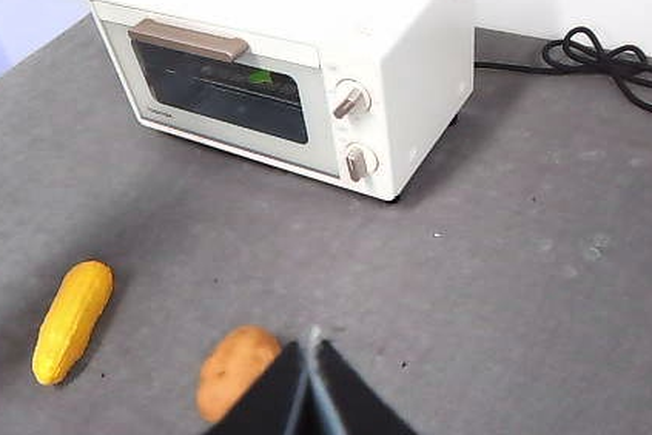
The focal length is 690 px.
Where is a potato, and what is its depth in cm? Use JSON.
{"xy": [245, 352], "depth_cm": 57.8}
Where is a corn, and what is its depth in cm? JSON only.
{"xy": [80, 298], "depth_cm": 66.9}
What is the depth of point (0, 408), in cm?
64.1
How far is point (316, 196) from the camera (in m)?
0.771
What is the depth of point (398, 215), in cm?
73.4
